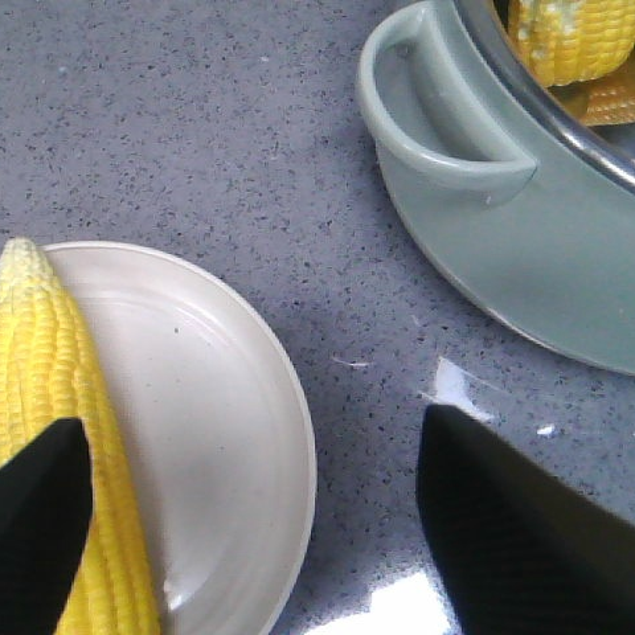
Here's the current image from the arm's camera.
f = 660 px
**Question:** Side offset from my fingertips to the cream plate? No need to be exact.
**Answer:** Left by 2 centimeters.

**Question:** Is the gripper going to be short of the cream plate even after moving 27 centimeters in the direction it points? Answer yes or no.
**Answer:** No.

